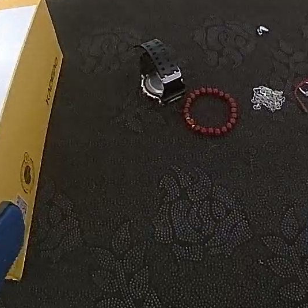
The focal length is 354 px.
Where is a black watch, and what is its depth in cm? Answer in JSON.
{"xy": [160, 78], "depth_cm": 37.9}
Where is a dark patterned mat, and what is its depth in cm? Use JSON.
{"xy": [173, 247], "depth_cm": 31.1}
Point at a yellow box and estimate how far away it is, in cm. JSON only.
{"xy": [42, 96], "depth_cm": 38.1}
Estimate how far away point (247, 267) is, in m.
0.294
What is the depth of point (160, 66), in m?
0.378
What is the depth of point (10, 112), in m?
0.300
